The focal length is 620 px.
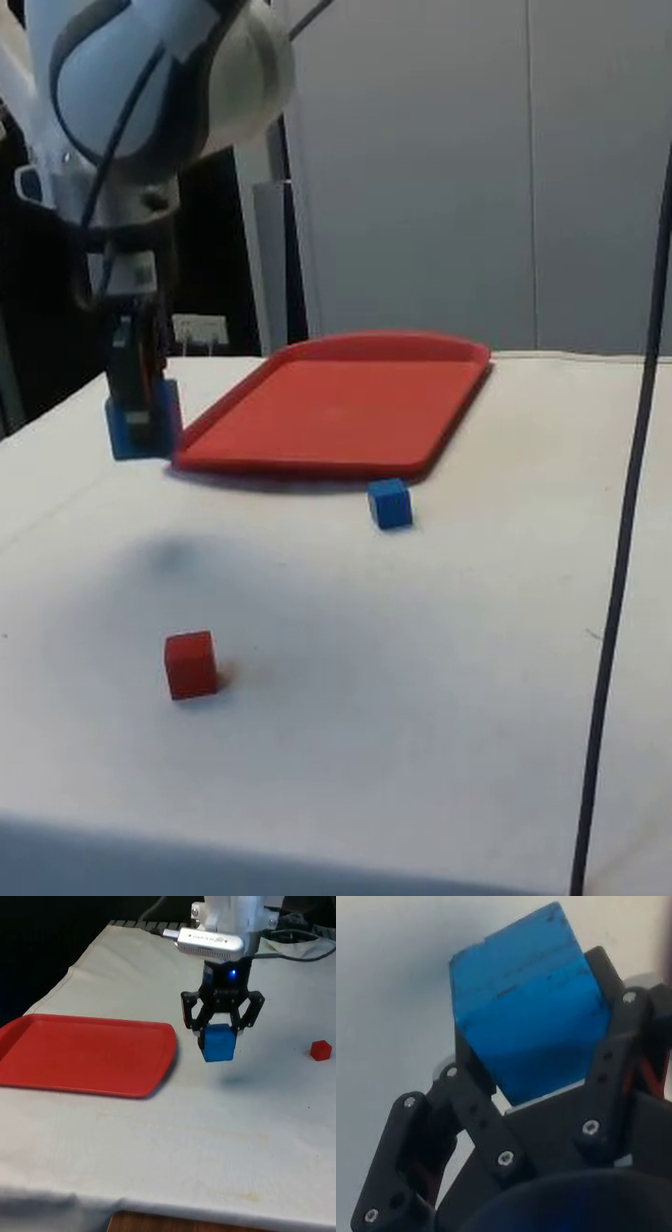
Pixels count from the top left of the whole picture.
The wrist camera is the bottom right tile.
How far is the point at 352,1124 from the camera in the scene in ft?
1.30

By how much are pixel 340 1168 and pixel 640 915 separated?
0.25 m

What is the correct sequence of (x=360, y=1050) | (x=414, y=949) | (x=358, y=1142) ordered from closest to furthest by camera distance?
1. (x=414, y=949)
2. (x=360, y=1050)
3. (x=358, y=1142)

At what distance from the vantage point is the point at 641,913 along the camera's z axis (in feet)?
1.12

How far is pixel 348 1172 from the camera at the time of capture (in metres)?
0.42

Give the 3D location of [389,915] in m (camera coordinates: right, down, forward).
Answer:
(-0.059, -0.077, 0.322)

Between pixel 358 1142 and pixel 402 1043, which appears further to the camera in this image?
pixel 358 1142

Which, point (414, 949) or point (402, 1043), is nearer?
point (414, 949)

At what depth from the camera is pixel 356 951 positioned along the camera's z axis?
0.33 meters

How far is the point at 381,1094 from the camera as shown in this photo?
0.39 m

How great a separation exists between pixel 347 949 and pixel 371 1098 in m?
0.10

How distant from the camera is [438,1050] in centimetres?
37.2

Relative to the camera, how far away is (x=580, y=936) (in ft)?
1.12

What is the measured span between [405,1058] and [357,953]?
7.3 centimetres

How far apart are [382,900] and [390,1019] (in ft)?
0.23

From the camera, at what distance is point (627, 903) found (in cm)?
33.6

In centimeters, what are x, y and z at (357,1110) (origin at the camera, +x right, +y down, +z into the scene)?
(-9.3, 3.0, 39.1)
